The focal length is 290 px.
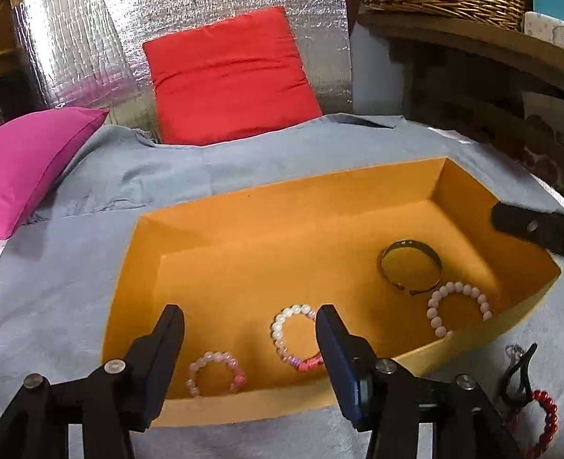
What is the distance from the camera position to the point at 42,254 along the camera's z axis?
33.3cm

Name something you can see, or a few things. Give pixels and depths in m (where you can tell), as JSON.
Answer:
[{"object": "pink bead bracelet", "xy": [216, 372]}, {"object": "red bead bracelet", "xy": [539, 424]}, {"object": "black clip", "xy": [517, 372]}, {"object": "metal bangle", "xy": [410, 267]}, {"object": "orange tray", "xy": [294, 202], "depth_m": 0.300}, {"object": "magenta cushion", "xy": [8, 177], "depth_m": 0.266}]

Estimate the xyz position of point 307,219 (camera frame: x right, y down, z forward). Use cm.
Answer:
(2.8, -1.1, 31.7)

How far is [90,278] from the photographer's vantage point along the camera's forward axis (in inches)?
11.57

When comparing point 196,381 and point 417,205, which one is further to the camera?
point 417,205

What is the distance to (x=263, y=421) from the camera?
171 mm

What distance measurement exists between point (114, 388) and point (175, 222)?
244 mm

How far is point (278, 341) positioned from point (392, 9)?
70.0 cm

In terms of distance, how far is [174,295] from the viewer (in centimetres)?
26.5

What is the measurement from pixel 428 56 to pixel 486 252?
88.7 cm

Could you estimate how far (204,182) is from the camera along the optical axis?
0.429m

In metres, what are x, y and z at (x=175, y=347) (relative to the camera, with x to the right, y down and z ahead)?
(-0.039, 0.044, 0.096)

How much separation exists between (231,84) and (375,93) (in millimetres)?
553

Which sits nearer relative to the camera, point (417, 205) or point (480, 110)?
point (417, 205)

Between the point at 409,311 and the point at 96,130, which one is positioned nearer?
the point at 409,311

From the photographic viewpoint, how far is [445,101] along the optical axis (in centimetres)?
80.1

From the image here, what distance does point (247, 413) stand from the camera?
153 mm

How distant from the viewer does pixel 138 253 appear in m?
0.251
